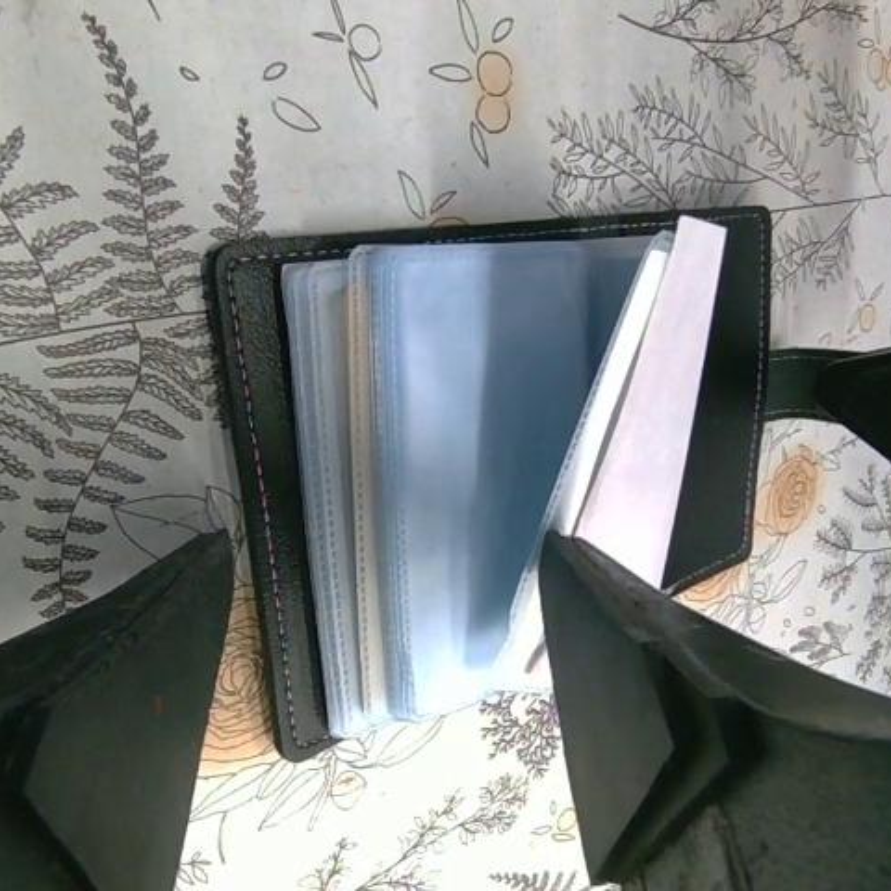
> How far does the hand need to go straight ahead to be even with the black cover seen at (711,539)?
~46 millimeters
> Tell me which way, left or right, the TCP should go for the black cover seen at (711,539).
Right
